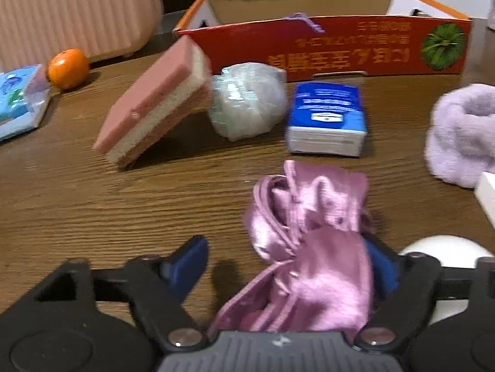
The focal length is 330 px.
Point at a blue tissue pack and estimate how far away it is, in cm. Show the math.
Pixel: (327, 118)
Endpoints: (289, 116), (365, 121)
Span in pixels = √((365 − 289)² + (121 − 116)²) = 76 px
Physical span ≈ 5.5 cm
Distance = focal length × physical span ÷ span in pixels = 330 × 5.5 ÷ 76 = 23.9 cm
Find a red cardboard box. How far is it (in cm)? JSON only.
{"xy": [371, 34], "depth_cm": 31.4}
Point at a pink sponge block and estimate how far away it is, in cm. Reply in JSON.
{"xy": [175, 88], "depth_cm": 21.2}
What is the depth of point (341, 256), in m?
0.12
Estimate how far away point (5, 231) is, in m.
0.19
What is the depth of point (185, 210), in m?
0.21
